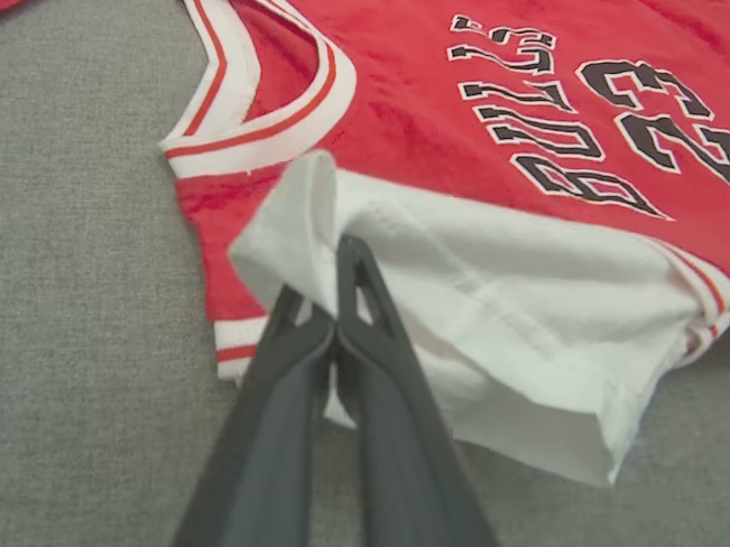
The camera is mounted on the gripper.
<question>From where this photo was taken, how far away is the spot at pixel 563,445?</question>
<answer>137 mm</answer>
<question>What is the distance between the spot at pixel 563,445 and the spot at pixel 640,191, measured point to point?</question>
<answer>157 mm</answer>
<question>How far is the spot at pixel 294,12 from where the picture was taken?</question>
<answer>262 mm</answer>
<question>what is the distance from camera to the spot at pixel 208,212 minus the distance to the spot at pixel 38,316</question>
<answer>31 mm</answer>
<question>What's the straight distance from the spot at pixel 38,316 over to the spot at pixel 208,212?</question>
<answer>62 mm</answer>
